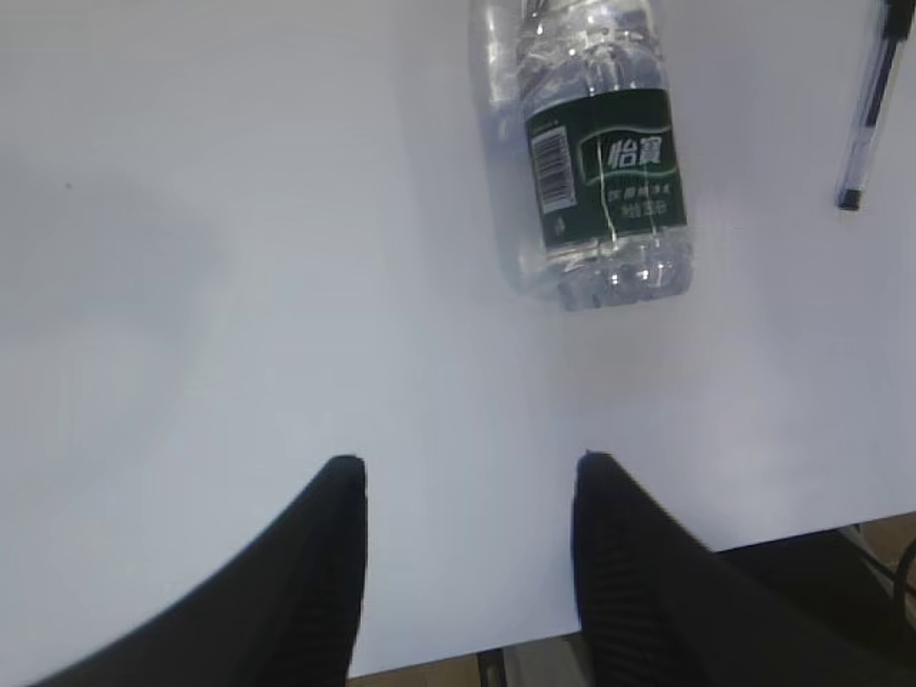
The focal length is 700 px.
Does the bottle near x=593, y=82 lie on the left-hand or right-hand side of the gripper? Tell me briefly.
Right, that's it.

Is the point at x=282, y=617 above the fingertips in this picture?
No.

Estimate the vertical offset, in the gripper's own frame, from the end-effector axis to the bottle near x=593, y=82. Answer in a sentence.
Jog 6.0 cm up.

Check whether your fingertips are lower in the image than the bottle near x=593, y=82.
Yes.

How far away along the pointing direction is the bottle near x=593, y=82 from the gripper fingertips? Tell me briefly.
Something like 18.6 cm.

